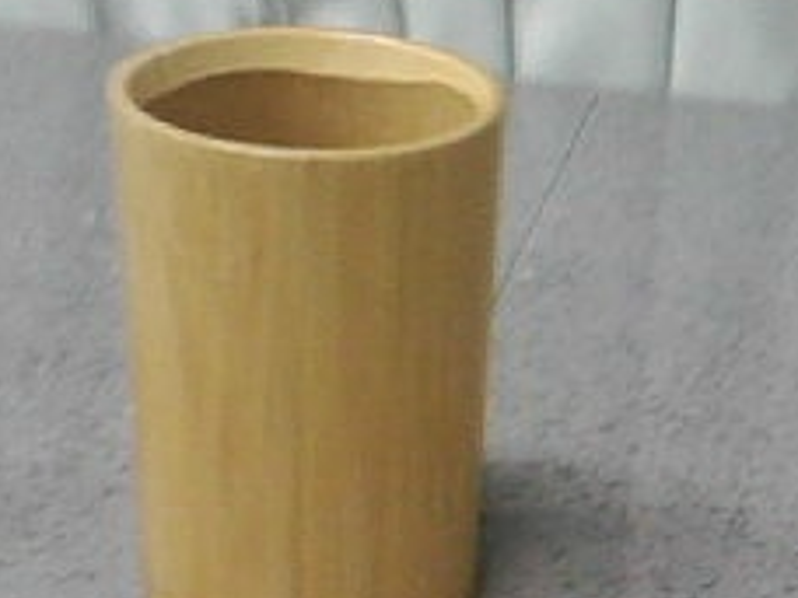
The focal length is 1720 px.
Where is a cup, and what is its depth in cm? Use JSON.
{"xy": [306, 173], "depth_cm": 32.9}
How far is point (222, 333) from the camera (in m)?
0.35
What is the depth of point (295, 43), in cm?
39.4
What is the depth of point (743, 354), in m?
0.55
